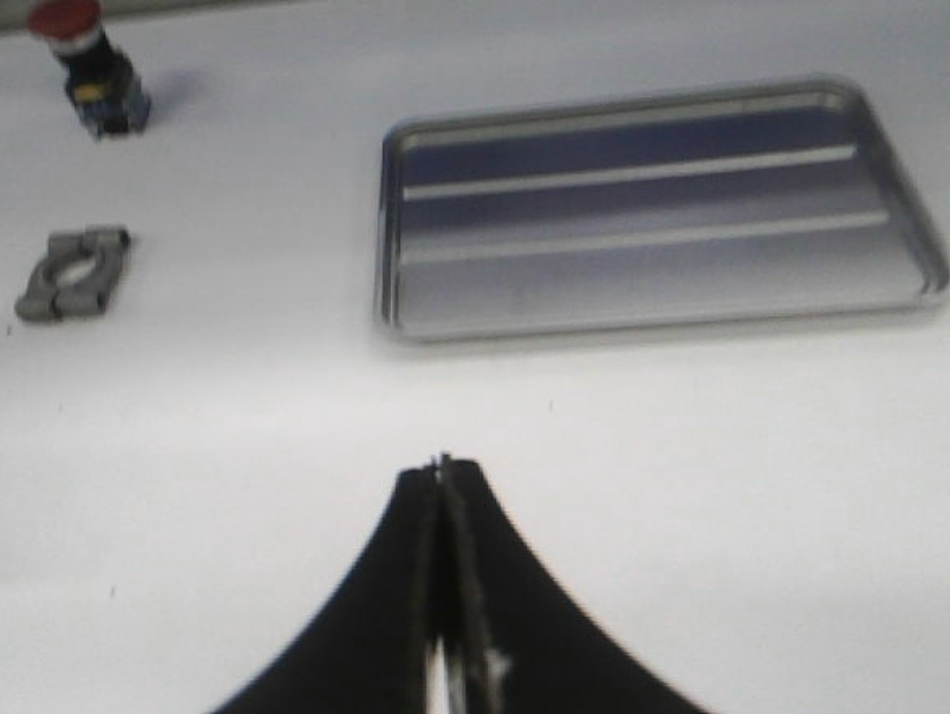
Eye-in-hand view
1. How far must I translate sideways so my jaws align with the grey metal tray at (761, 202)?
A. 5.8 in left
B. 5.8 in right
B
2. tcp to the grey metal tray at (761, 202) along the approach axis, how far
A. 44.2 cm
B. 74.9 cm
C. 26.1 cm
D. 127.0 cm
C
